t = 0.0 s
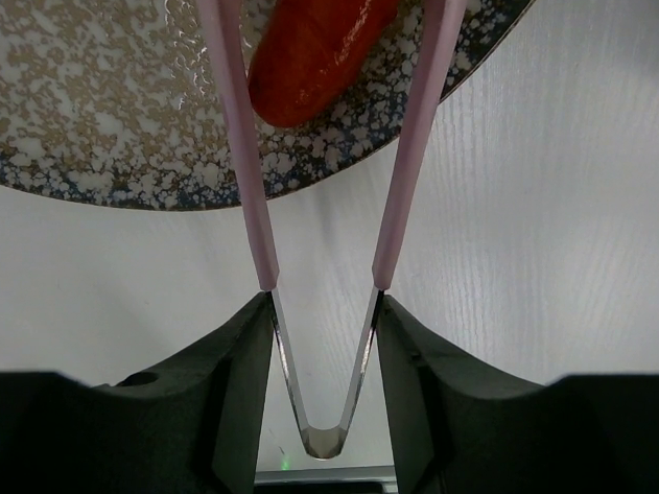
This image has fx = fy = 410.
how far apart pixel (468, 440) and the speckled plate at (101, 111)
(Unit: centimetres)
15.6 cm

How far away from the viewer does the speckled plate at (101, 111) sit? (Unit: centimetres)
14.6 cm

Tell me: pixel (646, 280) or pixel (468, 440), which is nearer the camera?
pixel (468, 440)

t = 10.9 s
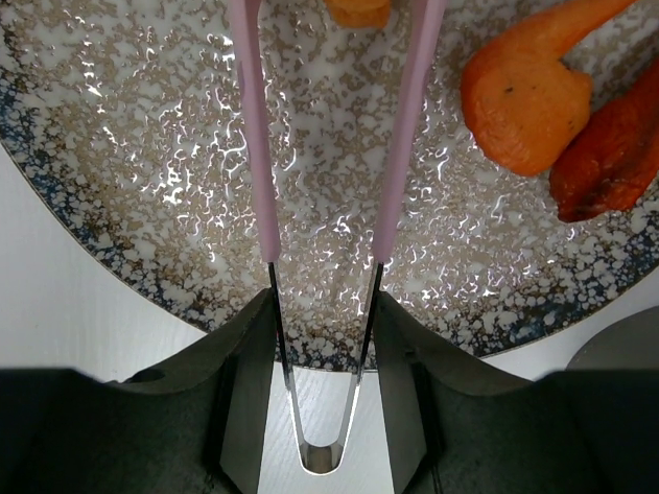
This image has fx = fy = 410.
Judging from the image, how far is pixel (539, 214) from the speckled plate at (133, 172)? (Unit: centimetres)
16.9 cm

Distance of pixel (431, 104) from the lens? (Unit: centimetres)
15.0 cm

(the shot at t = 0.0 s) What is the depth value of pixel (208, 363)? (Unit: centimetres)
8.2 cm

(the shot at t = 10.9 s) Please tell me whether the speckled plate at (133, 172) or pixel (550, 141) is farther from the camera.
the speckled plate at (133, 172)

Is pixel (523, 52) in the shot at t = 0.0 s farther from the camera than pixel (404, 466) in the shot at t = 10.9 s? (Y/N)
Y

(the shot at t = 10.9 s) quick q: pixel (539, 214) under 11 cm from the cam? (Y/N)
N

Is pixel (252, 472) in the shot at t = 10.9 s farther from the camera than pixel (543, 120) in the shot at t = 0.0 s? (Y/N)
N

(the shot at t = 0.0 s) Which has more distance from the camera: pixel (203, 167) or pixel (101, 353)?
pixel (101, 353)

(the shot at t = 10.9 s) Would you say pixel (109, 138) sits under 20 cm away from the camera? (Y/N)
Y

